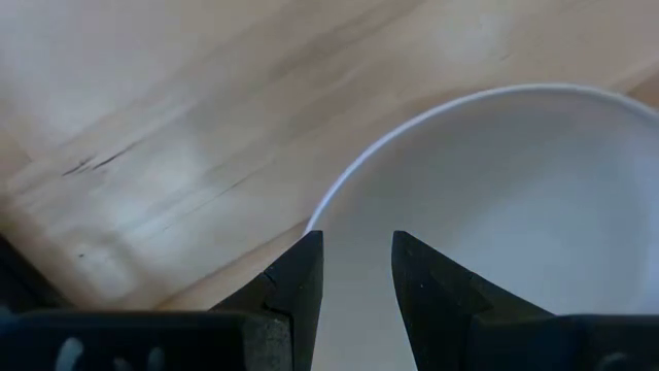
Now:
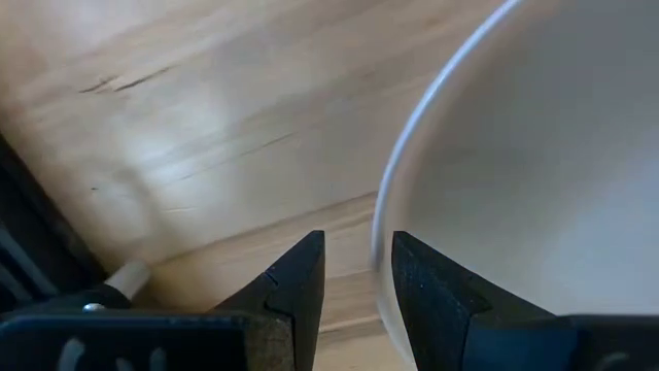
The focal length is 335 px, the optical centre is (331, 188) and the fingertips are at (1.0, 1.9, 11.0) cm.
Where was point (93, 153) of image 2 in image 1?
[77, 225]
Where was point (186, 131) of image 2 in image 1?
[160, 190]
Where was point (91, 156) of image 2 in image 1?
[75, 228]
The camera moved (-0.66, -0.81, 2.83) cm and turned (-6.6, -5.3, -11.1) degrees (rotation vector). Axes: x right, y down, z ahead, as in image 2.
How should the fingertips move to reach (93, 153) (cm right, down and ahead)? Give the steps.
In image 1: (77, 225)
Lens distortion: small
With the camera's turn undone = (77, 225) rotated by (6.6, 5.3, 11.1) degrees = (124, 142)
Parallax in x = 124 - 93 = 31 px
Pixels from centre = 124 - 331 = -207 px
Depth = (focal length · move right - pixels from centre · move ahead) / parallax = (335 · (-0.66) - (-207) · 2.83) / 31 = (-221.1 - (-585.81)) / 31 = 364.71 / 31 = 11.8 cm
Right of the camera = (x - centre x) · depth / focal length = (93 - 331) · 11.8 / 335 = -8.4 cm
Down from the camera = (y - centre y) · depth / focal length = (153 - 188) · 11.8 / 335 = -1.2 cm
Offset = (right, down, depth) - fingertips = (-8.4, -1.2, 11.8) - (1.0, 1.9, 11.0) = (-9.4, -3.1, 0.8) cm
Between the fingers? no
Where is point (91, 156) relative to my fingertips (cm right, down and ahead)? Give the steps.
In image 1: (75, 228)
Lens distortion: small
With the camera's turn undone = (75, 228) rotated by (6.6, 5.3, 11.1) degrees = (121, 144)
Parallax in x = 121 - 91 = 30 px
Pixels from centre = 121 - 331 = -210 px
Depth = (focal length · move right - pixels from centre · move ahead) / parallax = (335 · (-0.66) - (-210) · 2.83) / 30 = (-221.1 - (-594.3)) / 30 = 373.2 / 30 = 12.4 cm
Right of the camera = (x - centre x) · depth / focal length = (91 - 331) · 12.4 / 335 = -8.9 cm
Down from the camera = (y - centre y) · depth / focal length = (156 - 188) · 12.4 / 335 = -1.2 cm
Offset = (right, down, depth) - fingertips = (-8.9, -1.2, 12.4) - (1.0, 1.9, 11.0) = (-9.9, -3.1, 1.4) cm
Between the fingers? no
